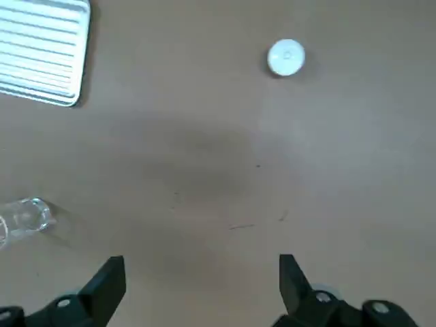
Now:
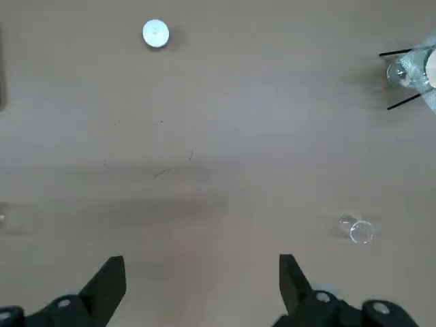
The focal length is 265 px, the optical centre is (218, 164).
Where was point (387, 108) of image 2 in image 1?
out of view
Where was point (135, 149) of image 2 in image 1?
[217, 191]
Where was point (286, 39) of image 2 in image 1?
out of view
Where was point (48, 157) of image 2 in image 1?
[115, 172]
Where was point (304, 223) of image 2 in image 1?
out of view
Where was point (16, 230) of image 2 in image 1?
[62, 239]
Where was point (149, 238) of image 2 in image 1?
[203, 296]
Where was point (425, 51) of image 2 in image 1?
out of view
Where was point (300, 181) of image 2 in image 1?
[418, 292]
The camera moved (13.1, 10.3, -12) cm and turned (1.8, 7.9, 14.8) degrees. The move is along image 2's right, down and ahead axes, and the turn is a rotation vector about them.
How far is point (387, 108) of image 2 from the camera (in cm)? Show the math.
In image 1: out of view, so can't triangulate
Estimated depth ≈ 57.3 cm
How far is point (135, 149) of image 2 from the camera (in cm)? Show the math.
In image 1: (217, 191)
Lens distortion: small
With the camera's turn undone = (217, 191) rotated by (-1.8, -7.9, -14.8) degrees = (189, 204)
Parallax in y = 204 - 149 = 55 px
Pixels from centre = 204 - 164 = 40 px
Depth = (focal length × move down - pixels from centre × move ahead) / parallax = (265 × 10.3 - 40 × (-12)) / 55 = (2729.5 - (-480)) / 55 = 3209.5 / 55 = 58.4 cm
